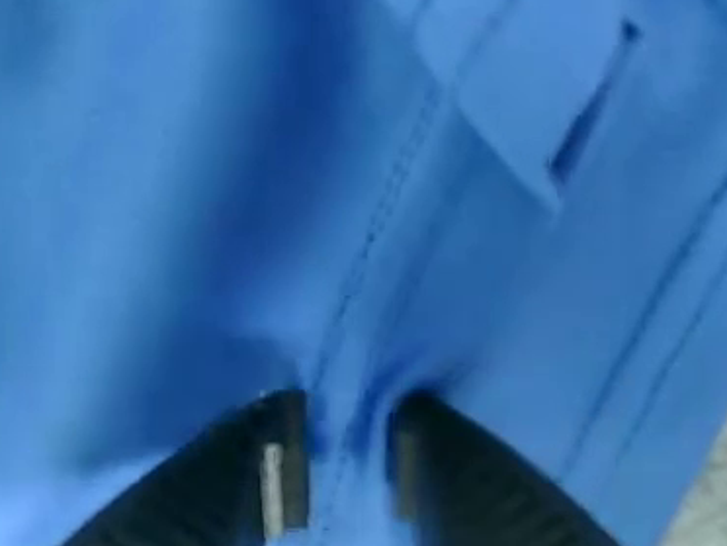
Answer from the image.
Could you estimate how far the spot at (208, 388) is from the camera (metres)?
0.117

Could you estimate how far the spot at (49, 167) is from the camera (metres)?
0.103

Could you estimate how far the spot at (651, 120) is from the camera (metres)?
0.105

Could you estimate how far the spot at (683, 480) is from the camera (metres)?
0.130

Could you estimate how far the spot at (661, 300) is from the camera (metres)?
0.114

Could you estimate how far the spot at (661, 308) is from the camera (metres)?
0.114

